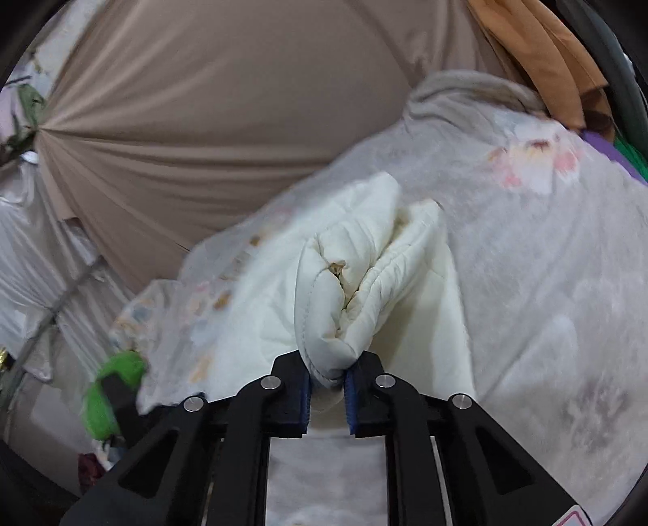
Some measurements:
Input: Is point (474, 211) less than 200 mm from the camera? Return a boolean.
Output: False
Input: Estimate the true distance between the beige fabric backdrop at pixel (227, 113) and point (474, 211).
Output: 642 mm.
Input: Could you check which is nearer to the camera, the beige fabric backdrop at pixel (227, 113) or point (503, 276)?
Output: Point (503, 276).
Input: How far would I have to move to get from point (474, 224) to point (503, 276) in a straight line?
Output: 100 mm.
